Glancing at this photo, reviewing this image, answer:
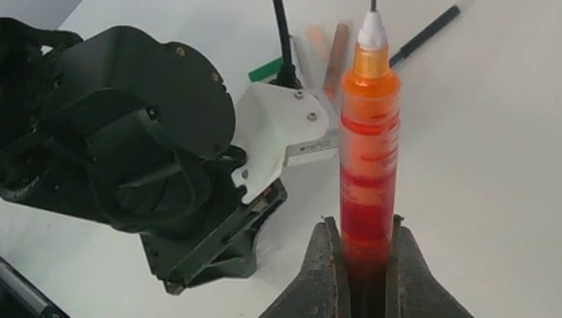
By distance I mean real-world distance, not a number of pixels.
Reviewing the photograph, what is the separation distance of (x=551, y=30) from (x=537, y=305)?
230 millimetres

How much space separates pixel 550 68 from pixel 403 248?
37.8 cm

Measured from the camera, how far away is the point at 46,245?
23.70 inches

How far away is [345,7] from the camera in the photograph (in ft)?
1.885

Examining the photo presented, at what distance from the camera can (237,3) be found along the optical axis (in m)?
0.656

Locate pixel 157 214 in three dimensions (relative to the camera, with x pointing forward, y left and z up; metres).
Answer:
(0.316, 0.062, -0.029)

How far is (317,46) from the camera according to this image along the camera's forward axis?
1.843 feet

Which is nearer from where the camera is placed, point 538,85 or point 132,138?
point 132,138

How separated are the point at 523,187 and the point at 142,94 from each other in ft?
0.900

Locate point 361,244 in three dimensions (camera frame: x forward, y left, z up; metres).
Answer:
(0.106, -0.015, -0.016)

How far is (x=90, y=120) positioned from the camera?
0.867 feet

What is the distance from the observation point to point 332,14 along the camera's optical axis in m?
0.577

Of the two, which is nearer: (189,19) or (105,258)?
(105,258)

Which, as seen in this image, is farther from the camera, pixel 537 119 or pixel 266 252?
pixel 266 252

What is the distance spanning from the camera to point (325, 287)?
98 mm

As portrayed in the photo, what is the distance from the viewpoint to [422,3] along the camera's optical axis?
1.741 ft

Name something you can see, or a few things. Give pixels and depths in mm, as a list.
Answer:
- red pen [369, 132]: 90 mm

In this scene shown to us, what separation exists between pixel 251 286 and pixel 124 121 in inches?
9.27
